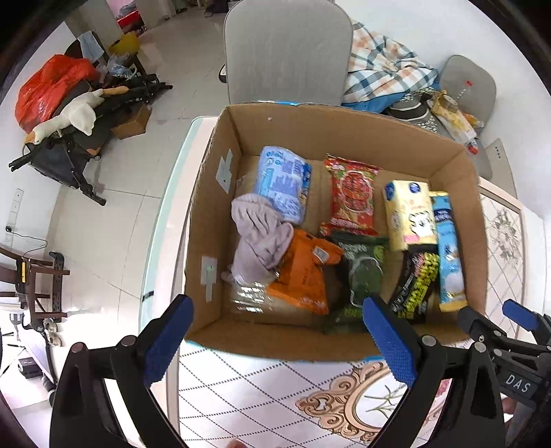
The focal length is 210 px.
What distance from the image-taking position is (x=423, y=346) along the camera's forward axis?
6.1cm

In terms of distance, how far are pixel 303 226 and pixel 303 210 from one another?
2.3 centimetres

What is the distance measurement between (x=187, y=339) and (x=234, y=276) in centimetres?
9.7

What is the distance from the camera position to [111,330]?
911 mm

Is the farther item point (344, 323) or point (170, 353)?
point (344, 323)

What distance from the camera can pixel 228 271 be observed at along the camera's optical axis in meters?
0.264

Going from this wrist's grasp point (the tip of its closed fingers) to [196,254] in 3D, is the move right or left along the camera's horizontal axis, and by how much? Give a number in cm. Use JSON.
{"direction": "left", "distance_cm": 7.5}

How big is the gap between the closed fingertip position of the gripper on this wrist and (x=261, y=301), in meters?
0.138

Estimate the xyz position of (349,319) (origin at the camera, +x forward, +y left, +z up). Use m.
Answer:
(0.216, -0.081, -0.095)

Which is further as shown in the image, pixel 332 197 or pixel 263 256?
pixel 332 197

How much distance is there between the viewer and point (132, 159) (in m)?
1.139

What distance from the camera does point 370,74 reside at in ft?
1.758

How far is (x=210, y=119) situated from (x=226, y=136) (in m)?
0.155

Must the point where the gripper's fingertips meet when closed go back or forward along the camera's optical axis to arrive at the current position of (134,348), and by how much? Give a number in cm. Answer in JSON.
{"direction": "back", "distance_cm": 7.1}

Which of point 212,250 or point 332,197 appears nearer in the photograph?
point 212,250

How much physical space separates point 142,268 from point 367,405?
1.173 meters

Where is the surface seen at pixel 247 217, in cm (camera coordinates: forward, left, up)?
(20.4, 2.9, 1.7)

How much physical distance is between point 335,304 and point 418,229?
0.141 meters

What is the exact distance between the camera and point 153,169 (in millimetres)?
1110

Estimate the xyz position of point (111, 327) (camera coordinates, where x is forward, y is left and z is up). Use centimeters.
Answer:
(91.5, 103.0, -57.6)

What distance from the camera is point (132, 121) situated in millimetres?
1071

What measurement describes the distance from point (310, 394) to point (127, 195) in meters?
1.392

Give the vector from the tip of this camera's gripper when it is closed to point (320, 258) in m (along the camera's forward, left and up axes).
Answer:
(0.090, -0.047, 0.010)

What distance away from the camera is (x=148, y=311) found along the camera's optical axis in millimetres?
267

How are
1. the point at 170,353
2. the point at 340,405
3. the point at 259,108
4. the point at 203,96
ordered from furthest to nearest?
the point at 203,96 > the point at 340,405 > the point at 259,108 > the point at 170,353

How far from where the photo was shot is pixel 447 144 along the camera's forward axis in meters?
0.196

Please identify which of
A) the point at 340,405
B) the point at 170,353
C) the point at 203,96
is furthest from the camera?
the point at 203,96
